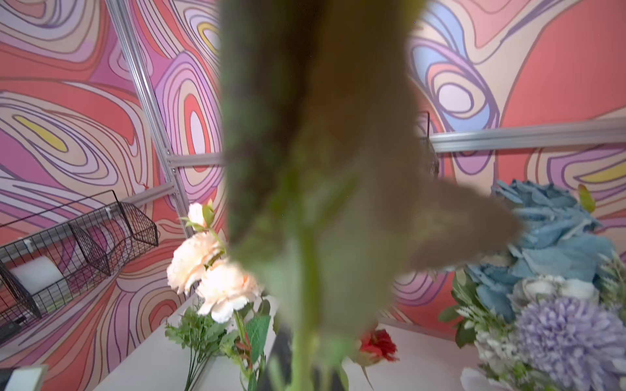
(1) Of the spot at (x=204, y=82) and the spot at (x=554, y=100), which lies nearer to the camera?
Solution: The spot at (x=554, y=100).
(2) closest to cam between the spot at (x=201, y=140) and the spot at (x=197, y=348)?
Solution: The spot at (x=197, y=348).
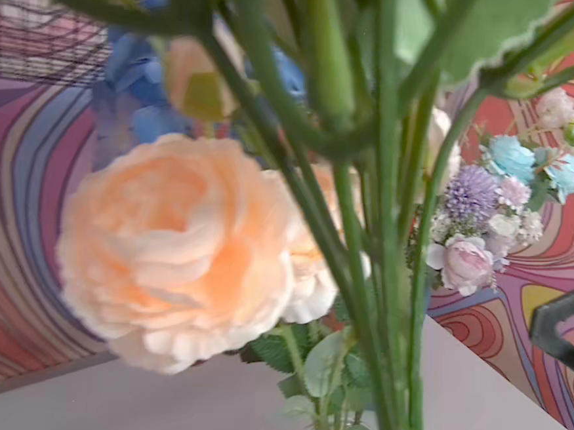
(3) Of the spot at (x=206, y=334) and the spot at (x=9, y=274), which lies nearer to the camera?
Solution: The spot at (x=206, y=334).
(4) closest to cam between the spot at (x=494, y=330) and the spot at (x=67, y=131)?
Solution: The spot at (x=67, y=131).
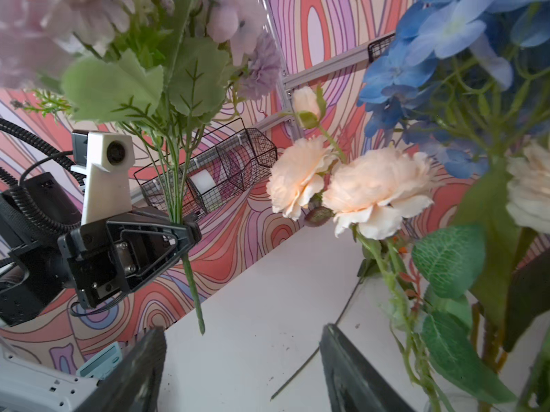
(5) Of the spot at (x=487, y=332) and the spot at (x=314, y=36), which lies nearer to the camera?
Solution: The spot at (x=487, y=332).
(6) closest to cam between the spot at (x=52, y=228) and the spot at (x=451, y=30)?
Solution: The spot at (x=451, y=30).
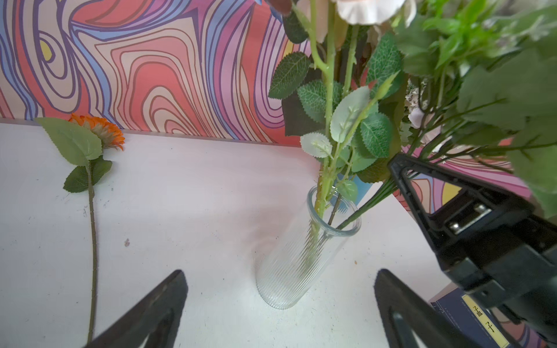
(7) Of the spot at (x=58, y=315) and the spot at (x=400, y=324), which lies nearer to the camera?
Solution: The spot at (x=400, y=324).
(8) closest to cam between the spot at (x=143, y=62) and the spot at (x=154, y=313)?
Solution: The spot at (x=154, y=313).
